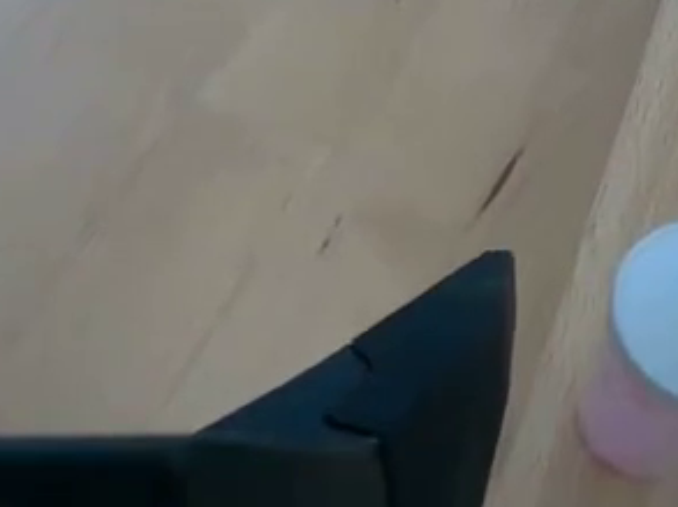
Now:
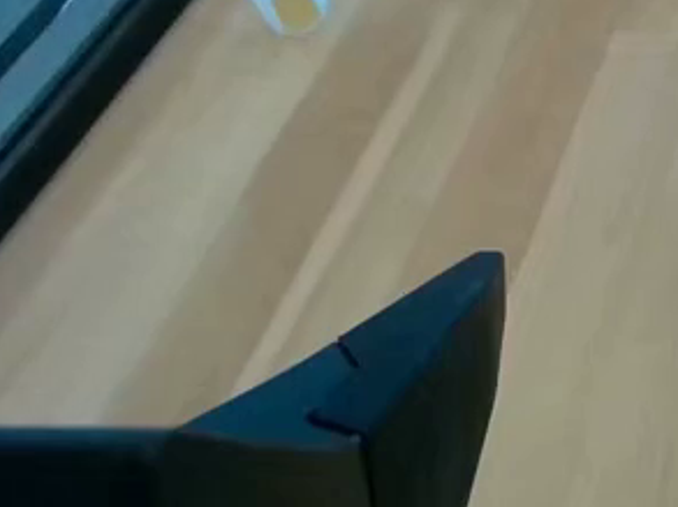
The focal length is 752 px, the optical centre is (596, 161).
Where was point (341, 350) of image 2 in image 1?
on the gripper
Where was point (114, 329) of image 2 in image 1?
out of view
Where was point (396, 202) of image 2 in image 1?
out of view
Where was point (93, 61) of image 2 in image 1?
out of view
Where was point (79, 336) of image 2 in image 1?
out of view
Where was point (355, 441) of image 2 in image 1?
on the gripper
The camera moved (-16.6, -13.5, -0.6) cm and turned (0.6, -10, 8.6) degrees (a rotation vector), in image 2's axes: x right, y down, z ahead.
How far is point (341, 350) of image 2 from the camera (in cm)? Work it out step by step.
In image 1: it moves with the camera, so can't triangulate
Depth ≈ 7.2 cm
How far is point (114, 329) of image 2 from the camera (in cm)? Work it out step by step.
In image 1: out of view, so can't triangulate
Depth ≈ 31.8 cm
